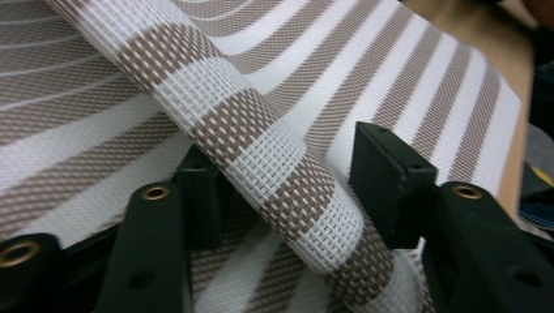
The estimated depth of the soft roll located at column 261, row 157 from the camera is 7.5cm.
The surface at column 216, row 85 lies at roughly 7.6cm from the camera.
The estimated depth of the surface at column 273, row 273 from the camera is 9.3cm.
The camera is separated from the surface at column 427, row 206 by 7.5cm.
The depth of the surface at column 247, row 161 is 7.4cm.
